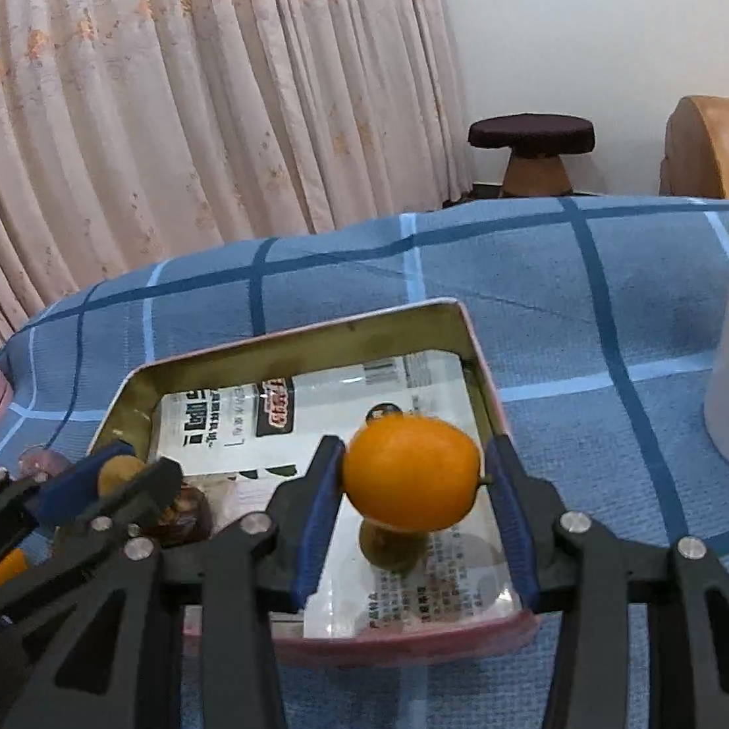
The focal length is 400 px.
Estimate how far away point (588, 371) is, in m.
0.201
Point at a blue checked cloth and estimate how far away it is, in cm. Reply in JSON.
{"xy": [589, 303], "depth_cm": 20.9}
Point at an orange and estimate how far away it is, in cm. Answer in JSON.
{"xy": [412, 483], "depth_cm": 9.7}
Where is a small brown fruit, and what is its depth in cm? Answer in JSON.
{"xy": [391, 547], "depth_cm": 14.1}
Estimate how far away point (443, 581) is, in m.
0.132
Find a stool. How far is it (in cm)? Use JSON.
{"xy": [529, 152], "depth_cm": 166.7}
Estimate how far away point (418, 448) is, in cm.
10.0
